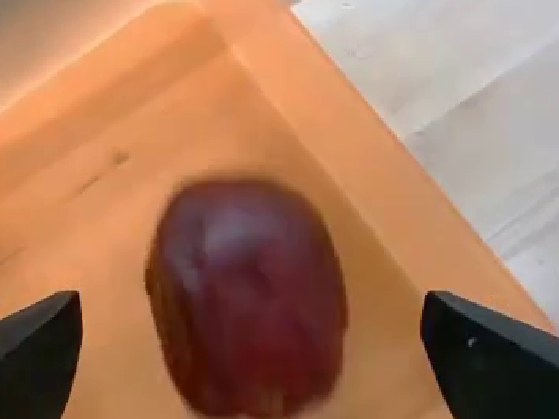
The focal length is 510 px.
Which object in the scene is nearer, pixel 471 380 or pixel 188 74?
pixel 471 380

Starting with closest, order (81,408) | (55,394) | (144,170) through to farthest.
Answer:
(55,394), (81,408), (144,170)

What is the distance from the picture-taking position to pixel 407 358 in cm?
22.8

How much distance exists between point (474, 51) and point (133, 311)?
205 mm

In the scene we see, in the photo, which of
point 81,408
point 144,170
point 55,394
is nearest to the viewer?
point 55,394

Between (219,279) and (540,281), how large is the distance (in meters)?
0.14

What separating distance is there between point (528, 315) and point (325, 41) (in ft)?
0.52

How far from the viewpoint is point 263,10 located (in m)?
0.27

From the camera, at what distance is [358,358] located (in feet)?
0.75

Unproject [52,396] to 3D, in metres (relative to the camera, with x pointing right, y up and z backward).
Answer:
(-0.041, -0.034, -0.086)

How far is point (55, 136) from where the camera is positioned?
0.25m

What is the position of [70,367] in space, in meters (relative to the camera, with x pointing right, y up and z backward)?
(-0.041, -0.031, -0.093)

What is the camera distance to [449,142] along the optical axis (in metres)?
0.25

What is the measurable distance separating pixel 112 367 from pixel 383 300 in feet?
0.42

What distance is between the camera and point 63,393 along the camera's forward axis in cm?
9.1

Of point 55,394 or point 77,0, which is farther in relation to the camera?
point 77,0

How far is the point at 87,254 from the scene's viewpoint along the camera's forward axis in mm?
237

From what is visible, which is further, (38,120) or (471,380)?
(38,120)

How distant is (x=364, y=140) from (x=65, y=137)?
14.9 centimetres

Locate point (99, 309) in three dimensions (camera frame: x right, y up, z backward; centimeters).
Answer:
(-8.5, -4.7, -23.1)

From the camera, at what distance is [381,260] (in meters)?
0.24

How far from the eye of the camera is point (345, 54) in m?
0.26

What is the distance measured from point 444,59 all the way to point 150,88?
14.5 centimetres
